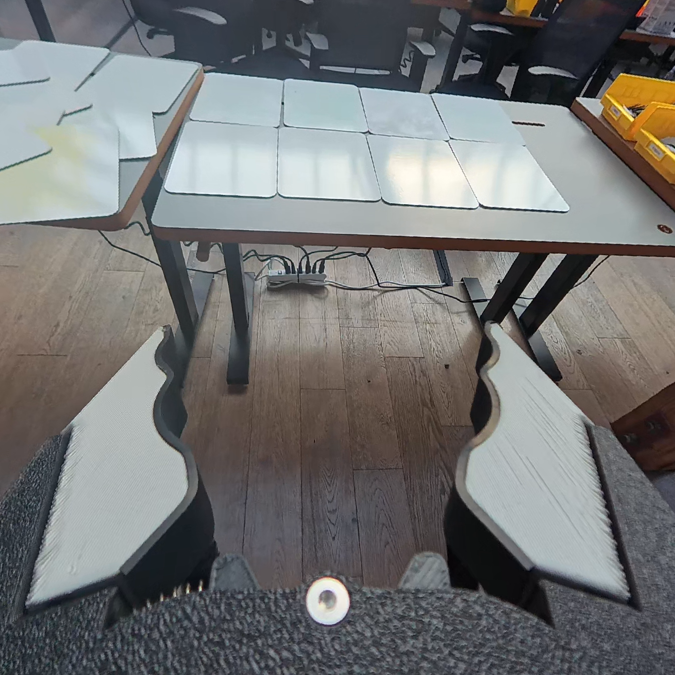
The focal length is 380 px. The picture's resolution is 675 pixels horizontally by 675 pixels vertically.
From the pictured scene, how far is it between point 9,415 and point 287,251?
48.74 inches

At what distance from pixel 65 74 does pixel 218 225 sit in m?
0.687

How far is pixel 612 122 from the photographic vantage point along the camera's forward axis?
1.199 m

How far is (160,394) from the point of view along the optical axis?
0.094m

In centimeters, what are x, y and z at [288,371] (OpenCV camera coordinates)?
(-18.9, 13.2, 140.8)

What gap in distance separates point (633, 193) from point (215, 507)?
1419mm

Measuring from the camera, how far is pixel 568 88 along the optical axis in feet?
5.680

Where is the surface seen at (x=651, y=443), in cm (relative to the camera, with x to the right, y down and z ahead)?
(103.8, 35.6, 126.1)

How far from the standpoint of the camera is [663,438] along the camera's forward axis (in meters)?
1.222

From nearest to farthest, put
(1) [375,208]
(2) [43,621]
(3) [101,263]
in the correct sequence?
1. (2) [43,621]
2. (1) [375,208]
3. (3) [101,263]

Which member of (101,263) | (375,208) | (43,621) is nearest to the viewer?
(43,621)

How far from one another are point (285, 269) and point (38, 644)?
163.8 cm

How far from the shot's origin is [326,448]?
1234 millimetres

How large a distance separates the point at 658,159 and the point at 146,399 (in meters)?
1.360

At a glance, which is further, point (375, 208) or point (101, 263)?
point (101, 263)

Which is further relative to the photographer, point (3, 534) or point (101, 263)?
point (101, 263)

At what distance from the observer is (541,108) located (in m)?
1.324

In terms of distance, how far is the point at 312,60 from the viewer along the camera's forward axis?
79.09 inches

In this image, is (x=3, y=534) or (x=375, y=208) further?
(x=375, y=208)

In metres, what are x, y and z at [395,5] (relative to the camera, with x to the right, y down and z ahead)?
(0.282, -1.644, 1.991)

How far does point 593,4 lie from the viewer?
1.811 metres

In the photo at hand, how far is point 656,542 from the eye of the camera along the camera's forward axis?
62 millimetres

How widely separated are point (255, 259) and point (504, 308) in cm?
109.2
